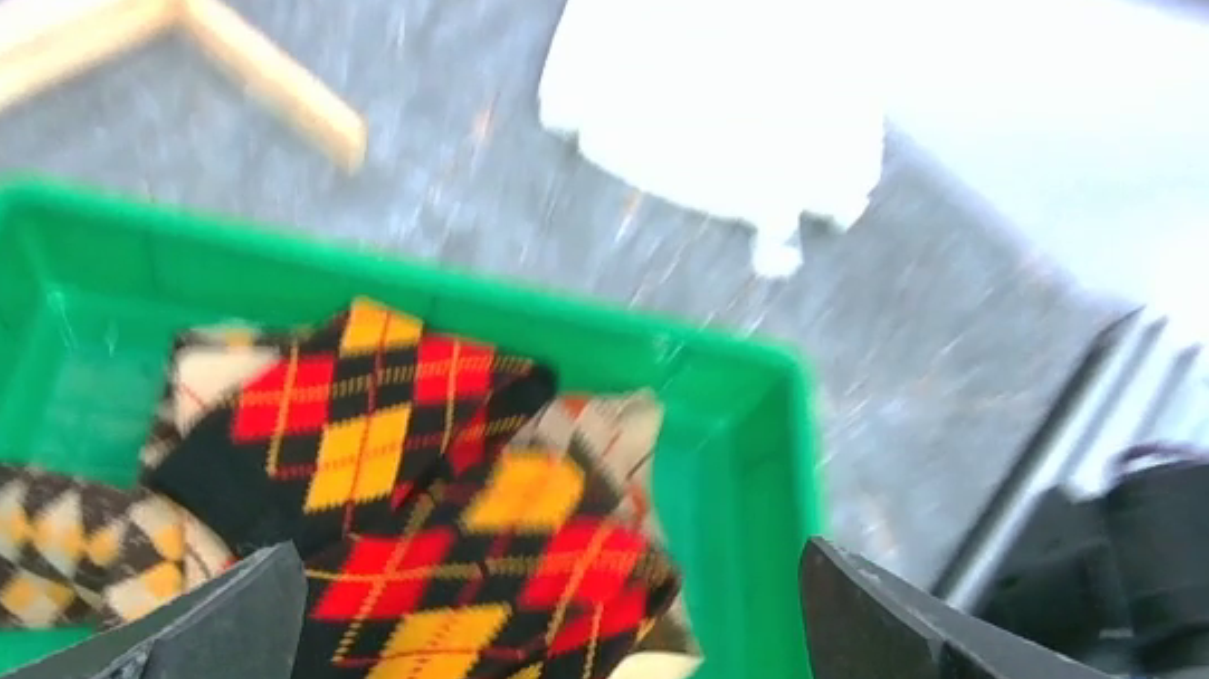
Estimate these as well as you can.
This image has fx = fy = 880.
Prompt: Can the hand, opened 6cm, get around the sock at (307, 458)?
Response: nope

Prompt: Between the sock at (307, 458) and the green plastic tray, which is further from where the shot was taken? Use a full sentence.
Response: Depth comparison of the green plastic tray and the sock at (307, 458): the farther is the green plastic tray.

